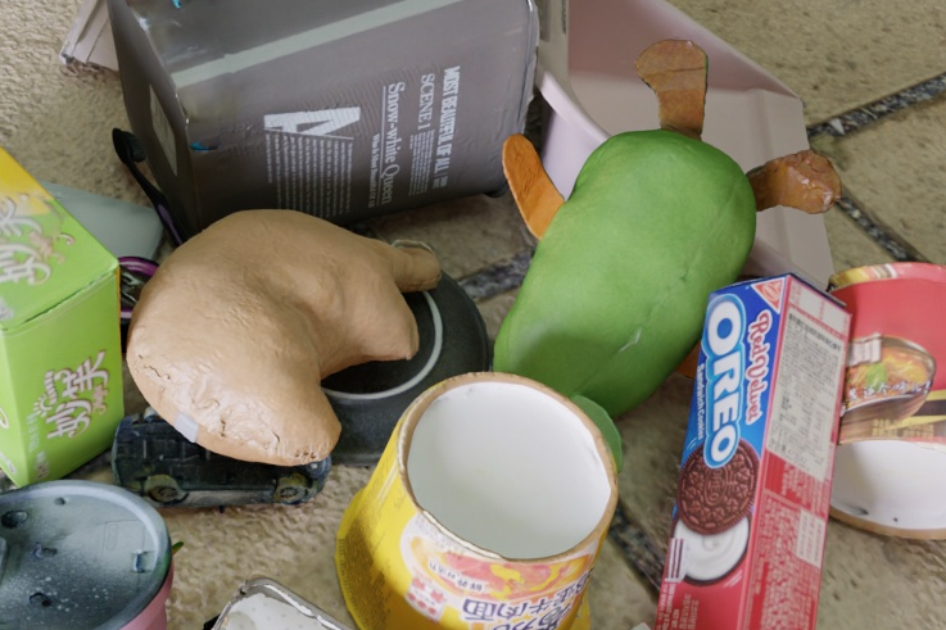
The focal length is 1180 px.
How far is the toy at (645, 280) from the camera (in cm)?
69.4
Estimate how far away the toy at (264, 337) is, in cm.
66.5
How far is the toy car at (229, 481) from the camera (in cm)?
64.6
